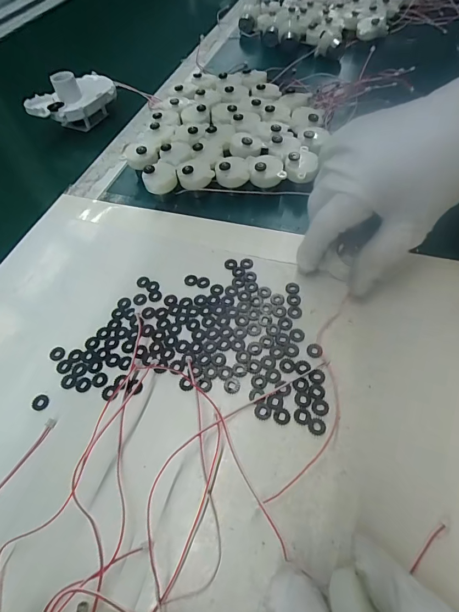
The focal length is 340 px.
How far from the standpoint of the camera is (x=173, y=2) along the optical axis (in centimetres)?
109.1

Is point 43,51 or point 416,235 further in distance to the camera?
point 43,51

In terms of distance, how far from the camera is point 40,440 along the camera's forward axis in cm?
21.8

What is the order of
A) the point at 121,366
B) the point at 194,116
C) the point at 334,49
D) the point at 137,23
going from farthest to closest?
the point at 137,23, the point at 334,49, the point at 194,116, the point at 121,366

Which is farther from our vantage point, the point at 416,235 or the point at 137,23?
the point at 137,23

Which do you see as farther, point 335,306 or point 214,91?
point 214,91

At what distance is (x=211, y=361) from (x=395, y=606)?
0.154m

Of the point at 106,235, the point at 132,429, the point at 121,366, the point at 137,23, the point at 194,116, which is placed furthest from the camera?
the point at 137,23

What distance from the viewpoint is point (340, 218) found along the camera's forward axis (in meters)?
0.227

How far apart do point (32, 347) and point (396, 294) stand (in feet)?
0.921

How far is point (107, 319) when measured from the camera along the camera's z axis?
26.6 cm

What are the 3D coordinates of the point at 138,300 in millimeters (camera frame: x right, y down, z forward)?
(-74, -4, 274)

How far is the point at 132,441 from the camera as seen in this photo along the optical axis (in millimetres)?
215

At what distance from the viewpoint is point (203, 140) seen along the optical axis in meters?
0.352

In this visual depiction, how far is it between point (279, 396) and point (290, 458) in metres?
0.038

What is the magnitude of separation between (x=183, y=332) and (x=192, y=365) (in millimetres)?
29

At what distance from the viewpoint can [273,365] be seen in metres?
0.236

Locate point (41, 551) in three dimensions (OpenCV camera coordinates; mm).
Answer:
(-103, 134, 185)

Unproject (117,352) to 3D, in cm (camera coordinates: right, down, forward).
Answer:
(-8.3, 3.5, 25.0)

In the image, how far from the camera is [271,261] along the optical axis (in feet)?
0.949

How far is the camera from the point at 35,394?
0.236 metres

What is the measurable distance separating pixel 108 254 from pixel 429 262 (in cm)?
27.3

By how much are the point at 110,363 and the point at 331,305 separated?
169 millimetres
